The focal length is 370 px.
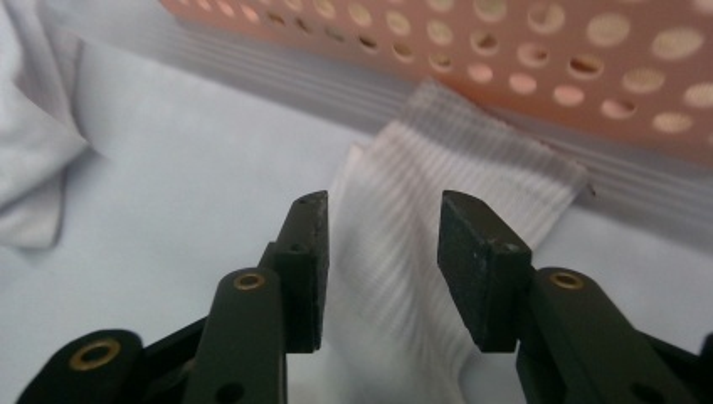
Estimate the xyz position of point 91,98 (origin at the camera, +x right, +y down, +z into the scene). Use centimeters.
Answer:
(-14.8, -5.9, 20.4)

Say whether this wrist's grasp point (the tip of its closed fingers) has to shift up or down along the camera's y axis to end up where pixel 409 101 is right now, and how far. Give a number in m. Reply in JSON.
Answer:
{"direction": "up", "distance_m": 0.050}

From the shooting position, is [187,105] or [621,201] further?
[187,105]

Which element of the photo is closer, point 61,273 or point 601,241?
point 601,241

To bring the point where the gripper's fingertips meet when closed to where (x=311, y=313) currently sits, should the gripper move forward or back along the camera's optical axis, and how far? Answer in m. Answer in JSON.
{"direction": "back", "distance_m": 0.040}

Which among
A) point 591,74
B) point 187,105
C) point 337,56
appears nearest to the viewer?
point 591,74

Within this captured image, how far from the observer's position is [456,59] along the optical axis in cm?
13.1

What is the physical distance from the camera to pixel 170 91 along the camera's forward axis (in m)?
0.193

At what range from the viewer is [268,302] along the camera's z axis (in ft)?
0.204

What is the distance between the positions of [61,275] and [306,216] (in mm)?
160

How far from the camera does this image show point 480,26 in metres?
0.111

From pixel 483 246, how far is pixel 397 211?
0.106ft

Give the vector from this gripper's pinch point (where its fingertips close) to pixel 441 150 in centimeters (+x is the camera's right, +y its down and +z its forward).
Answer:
(2.4, -2.8, 2.8)

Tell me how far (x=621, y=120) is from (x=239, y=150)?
0.153 metres

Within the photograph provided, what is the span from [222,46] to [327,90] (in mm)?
69

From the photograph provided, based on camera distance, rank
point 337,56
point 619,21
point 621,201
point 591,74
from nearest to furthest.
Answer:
point 619,21 → point 591,74 → point 621,201 → point 337,56

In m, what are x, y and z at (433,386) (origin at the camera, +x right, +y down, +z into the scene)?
(0.021, 0.049, 0.097)

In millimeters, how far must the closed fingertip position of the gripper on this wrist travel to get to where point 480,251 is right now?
42

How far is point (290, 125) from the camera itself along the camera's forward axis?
0.171 m

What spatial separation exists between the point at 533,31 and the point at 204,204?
0.146 m

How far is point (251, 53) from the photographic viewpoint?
18.8 centimetres

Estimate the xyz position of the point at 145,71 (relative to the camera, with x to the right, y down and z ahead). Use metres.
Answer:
(-0.116, -0.073, 0.201)

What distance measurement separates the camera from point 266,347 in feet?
0.175

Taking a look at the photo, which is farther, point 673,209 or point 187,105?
point 187,105

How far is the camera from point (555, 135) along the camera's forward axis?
0.143 metres

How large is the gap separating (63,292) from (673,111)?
0.252 m

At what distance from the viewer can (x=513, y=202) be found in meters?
0.138
